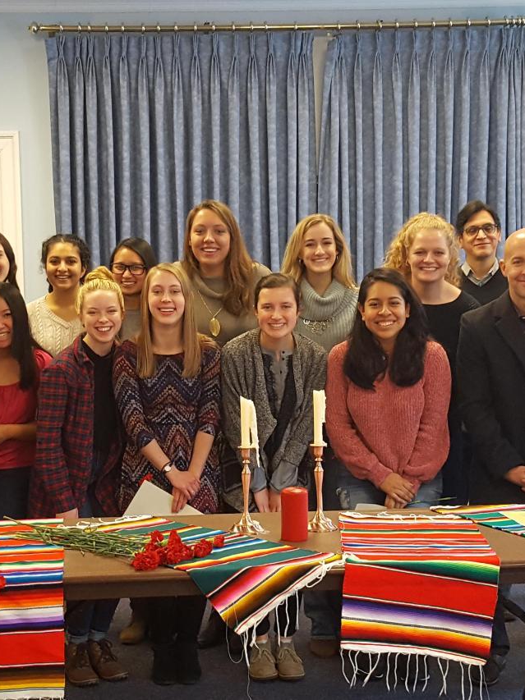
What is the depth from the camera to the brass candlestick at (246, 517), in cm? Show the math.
Edges: (253, 448), (244, 534)
Physical size across the view ≈ 23.0 cm
Size in pixels = sqrt((253 - 244)^2 + (534 - 448)^2) = 86 px
Focal length ≈ 900 px
Distance = focal length * physical size / size in pixels = 900 * 23.0 / 86 = 240.7 cm
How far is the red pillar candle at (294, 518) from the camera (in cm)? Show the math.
Edges: (293, 486), (294, 543)
Physical size across the view ≈ 14.4 cm
Size in pixels = sqrt((294 - 293)^2 + (543 - 486)^2) = 57 px
Distance = focal length * physical size / size in pixels = 900 * 14.4 / 57 = 227.4 cm
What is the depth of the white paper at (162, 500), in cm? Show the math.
Edges: (124, 512), (202, 512)
Physical size across the view ≈ 28.0 cm
Size in pixels = 202 - 124 = 78 px
Distance = focal length * physical size / size in pixels = 900 * 28.0 / 78 = 323.1 cm
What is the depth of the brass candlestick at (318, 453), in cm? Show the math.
Edges: (324, 446), (324, 532)
Physical size across the view ≈ 23.1 cm
Size in pixels = 532 - 446 = 86 px
Distance = focal length * physical size / size in pixels = 900 * 23.1 / 86 = 241.7 cm
